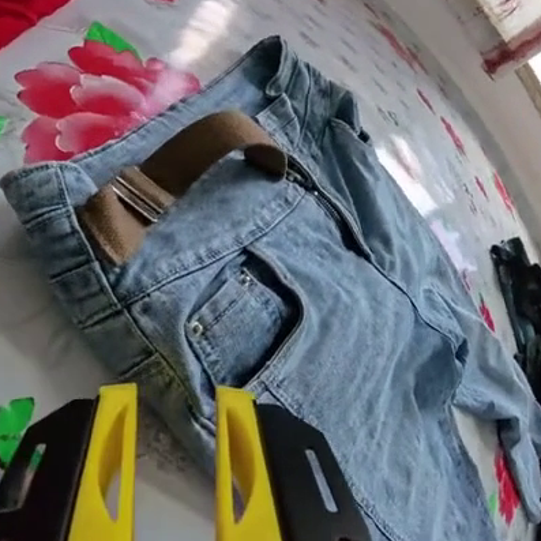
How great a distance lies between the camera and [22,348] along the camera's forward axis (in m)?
0.143

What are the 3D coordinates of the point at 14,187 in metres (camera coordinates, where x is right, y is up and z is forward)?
(-0.113, 0.046, 0.153)

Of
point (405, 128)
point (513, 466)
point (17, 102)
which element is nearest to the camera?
point (17, 102)

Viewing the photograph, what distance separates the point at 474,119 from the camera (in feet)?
5.073

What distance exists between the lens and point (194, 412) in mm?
170

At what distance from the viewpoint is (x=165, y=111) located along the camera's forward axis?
277mm

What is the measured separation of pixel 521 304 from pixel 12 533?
97.4cm

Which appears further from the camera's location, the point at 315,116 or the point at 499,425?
the point at 499,425

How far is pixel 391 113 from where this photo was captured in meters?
0.711

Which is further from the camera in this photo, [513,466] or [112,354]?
[513,466]

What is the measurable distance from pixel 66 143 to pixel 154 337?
0.135m

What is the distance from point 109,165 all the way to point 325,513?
0.218 m

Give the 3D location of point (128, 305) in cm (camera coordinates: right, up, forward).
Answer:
(-6.6, -1.5, 17.2)

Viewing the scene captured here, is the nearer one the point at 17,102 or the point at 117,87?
the point at 17,102

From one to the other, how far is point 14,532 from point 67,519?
0.46 inches

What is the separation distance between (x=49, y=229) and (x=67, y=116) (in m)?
0.104

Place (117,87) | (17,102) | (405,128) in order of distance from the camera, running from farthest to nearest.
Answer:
(405,128) > (117,87) > (17,102)

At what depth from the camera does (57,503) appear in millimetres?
60

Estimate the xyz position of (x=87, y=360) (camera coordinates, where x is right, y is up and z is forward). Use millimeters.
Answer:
(-86, -39, 163)

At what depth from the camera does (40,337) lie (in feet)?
0.495

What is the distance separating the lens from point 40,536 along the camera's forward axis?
0.052 meters

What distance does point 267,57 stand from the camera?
16.26 inches

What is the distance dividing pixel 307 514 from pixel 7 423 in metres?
0.129
